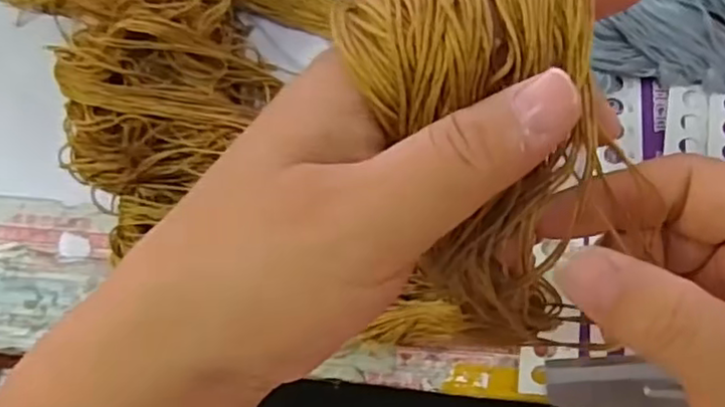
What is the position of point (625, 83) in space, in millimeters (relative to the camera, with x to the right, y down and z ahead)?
(148, -67, 355)

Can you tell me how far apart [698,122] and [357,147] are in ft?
0.873

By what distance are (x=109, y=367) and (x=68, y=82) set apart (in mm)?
225

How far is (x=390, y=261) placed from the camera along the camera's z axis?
0.145 meters

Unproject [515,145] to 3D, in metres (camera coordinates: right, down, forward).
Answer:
(0.034, -0.013, 0.142)

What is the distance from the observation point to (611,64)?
338 millimetres

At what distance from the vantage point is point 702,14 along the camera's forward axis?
0.320 meters

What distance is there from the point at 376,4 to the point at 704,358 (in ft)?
0.356

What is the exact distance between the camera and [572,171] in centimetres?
16.5

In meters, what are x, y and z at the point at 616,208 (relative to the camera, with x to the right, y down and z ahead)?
(0.067, 0.001, 0.167)

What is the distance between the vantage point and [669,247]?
180 millimetres

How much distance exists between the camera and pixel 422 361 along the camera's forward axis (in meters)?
0.353

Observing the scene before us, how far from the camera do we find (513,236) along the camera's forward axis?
0.573 feet

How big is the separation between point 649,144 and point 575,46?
0.721 ft

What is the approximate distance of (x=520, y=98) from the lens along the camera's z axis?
145mm

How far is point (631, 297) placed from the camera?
14.6 centimetres
